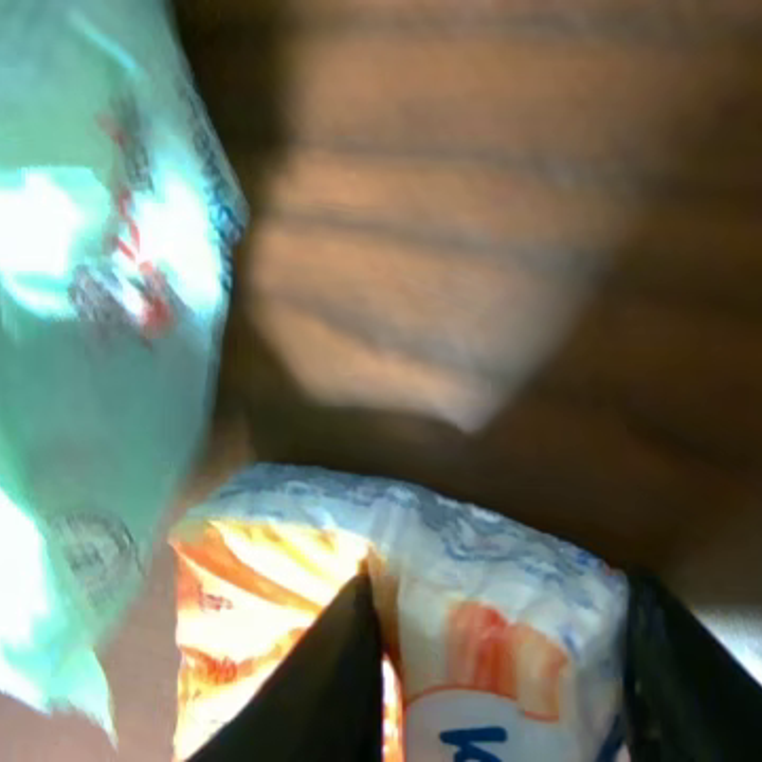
**What move in the plane perpendicular to the gripper's axis makes the tool tip face the pale green packet head-on, in meters? Return JSON. Use signs: + is right and up.**
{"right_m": -0.055, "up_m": 0.055}

**how far in front of the tool tip is the pale green packet, along the approach
Report lengths in meters. Return JSON.**
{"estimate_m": 0.012}

